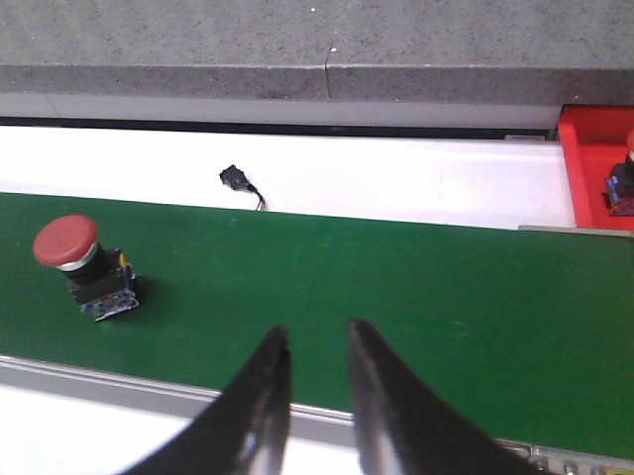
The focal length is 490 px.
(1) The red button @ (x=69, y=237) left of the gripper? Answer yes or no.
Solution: Yes
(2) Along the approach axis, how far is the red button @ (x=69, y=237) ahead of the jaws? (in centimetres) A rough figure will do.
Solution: 17 cm
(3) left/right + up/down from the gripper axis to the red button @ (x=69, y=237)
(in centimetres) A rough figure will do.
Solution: 15 cm to the left, 4 cm down
